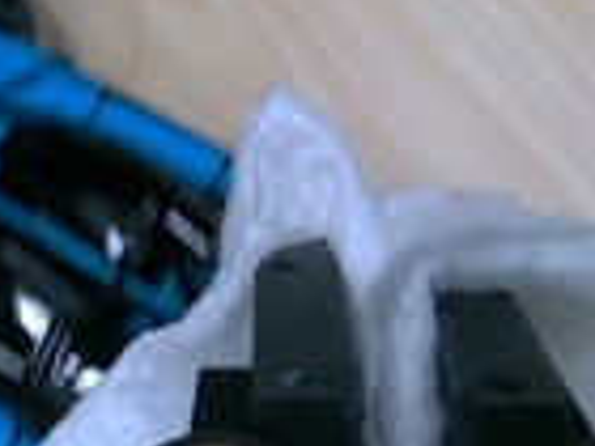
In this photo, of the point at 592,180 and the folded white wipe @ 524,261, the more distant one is the point at 592,180.
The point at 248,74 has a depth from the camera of nineteen centimetres.
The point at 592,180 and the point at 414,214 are eight centimetres apart.
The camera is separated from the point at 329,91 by eighteen centimetres.
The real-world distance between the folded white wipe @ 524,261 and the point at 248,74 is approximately ten centimetres.
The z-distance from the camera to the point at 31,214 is fourteen centimetres.
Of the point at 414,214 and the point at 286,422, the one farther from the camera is the point at 414,214.
